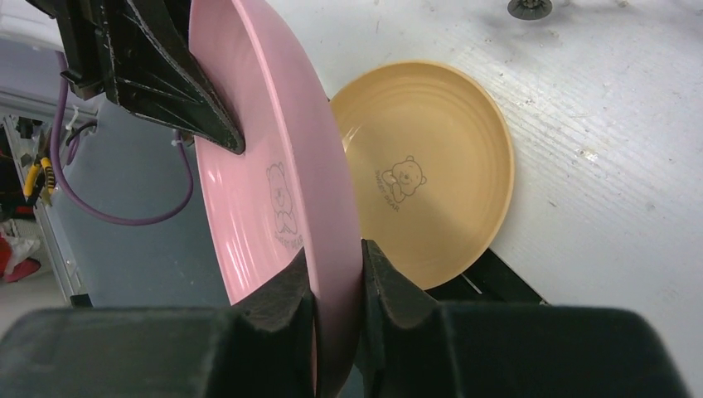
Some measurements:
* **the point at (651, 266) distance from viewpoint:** 9.3 inches
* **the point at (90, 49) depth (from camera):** 8.0 inches
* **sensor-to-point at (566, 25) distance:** 10.7 inches
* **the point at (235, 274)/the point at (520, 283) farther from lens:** The point at (520, 283)
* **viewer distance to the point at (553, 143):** 10.7 inches
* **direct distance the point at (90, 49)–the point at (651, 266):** 14.7 inches
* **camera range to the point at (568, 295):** 10.2 inches
